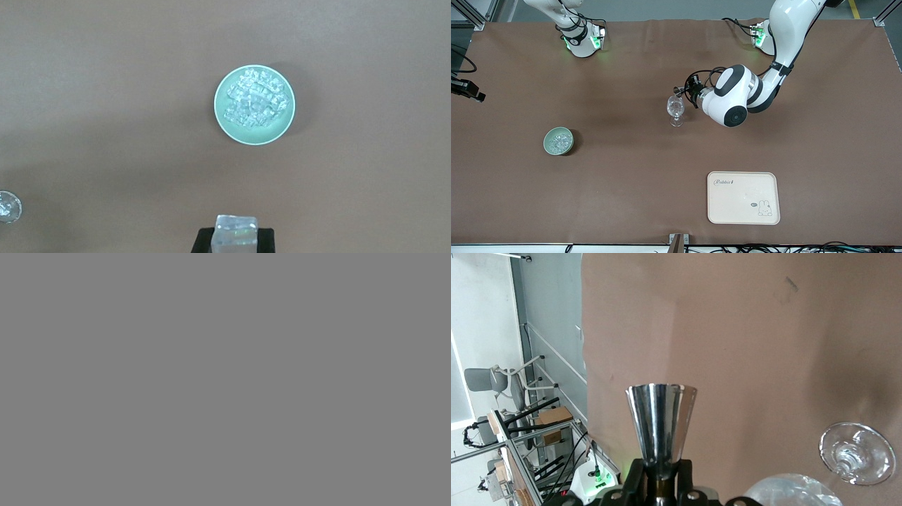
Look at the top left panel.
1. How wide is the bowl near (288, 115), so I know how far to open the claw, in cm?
About 14 centimetres
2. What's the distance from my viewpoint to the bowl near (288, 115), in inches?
About 23 inches
